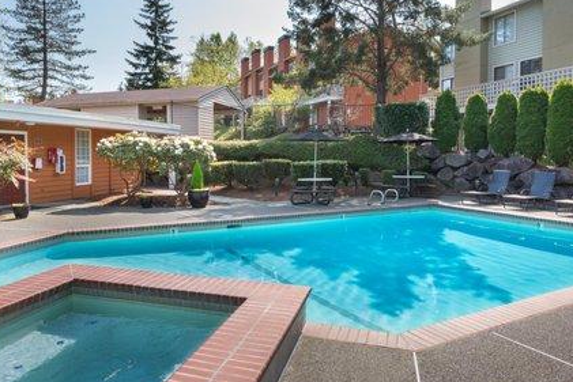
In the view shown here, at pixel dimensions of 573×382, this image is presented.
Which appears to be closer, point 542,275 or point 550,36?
point 542,275

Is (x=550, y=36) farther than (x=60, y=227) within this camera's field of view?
Yes

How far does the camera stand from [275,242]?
33.6 ft

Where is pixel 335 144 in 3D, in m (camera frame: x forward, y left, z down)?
(18.63, -1.94, -1.86)

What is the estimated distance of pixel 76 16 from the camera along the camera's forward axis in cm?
3779

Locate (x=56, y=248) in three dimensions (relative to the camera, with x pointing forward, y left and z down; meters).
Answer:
(8.65, 4.32, 1.07)

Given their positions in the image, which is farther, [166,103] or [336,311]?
[166,103]

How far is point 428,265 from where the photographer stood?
835 cm

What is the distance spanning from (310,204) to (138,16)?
3162 centimetres

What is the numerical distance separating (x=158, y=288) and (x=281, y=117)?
2097 centimetres

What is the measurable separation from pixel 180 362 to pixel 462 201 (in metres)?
12.3

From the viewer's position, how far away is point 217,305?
463 cm

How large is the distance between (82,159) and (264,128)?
11509mm

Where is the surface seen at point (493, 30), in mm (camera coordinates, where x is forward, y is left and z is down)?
(22572, -9954, -7765)

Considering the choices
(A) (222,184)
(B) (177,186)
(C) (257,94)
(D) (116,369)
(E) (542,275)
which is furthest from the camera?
(C) (257,94)

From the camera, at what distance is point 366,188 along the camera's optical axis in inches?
703

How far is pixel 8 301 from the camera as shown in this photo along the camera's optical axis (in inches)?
168

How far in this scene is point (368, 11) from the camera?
19.4 metres

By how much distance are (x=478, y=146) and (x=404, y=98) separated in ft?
34.3

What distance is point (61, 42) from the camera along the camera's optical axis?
37827 millimetres

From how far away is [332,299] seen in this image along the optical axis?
6398 mm

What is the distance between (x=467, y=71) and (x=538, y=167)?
9.02 metres

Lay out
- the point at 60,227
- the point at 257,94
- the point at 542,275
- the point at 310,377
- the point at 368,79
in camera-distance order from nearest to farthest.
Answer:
the point at 310,377
the point at 542,275
the point at 60,227
the point at 368,79
the point at 257,94
